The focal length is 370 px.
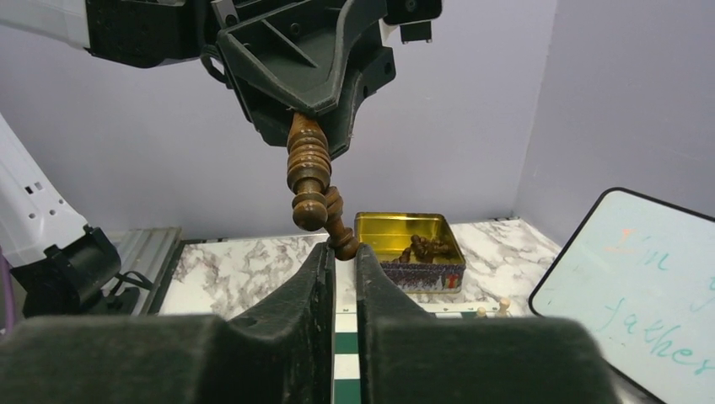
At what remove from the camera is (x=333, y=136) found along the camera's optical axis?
158 millimetres

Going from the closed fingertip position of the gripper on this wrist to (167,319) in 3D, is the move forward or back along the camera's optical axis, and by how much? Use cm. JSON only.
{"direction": "back", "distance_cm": 11.5}

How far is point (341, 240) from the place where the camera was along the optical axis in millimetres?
134

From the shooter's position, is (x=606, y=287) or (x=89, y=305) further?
(x=606, y=287)

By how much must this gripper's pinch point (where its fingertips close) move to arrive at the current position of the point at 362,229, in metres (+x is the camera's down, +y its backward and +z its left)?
(0.029, -0.556, -0.012)

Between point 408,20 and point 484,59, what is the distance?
0.526 meters

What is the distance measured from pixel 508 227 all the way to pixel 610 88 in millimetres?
314

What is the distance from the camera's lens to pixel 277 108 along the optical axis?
0.631 feet

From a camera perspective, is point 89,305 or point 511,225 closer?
point 89,305

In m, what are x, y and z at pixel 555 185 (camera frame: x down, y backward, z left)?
(-0.038, -0.733, -0.394)

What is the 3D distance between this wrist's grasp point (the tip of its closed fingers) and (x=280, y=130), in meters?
0.078

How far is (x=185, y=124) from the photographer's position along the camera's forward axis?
645mm

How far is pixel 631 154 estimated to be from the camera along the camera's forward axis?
1.857 ft

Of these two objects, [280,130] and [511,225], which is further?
[511,225]

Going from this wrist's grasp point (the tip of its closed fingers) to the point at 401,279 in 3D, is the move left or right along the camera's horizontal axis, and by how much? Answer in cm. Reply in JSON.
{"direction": "right", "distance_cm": 7.0}

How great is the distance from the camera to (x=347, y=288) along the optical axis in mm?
578

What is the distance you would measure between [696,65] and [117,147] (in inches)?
34.77

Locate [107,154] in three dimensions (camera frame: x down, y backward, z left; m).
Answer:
(-0.088, -0.640, 0.445)

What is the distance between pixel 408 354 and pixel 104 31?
33.1cm

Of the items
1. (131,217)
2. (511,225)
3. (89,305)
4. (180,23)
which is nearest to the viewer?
(180,23)

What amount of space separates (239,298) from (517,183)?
2.129 ft

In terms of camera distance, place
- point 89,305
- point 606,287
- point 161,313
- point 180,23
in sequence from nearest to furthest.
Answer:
point 180,23 < point 89,305 < point 606,287 < point 161,313

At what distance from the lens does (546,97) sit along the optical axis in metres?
0.739

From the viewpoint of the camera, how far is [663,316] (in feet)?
1.344

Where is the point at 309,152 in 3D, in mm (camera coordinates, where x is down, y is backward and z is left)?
(-18, -131, 18)

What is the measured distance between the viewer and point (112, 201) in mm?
676

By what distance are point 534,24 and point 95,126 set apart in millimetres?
820
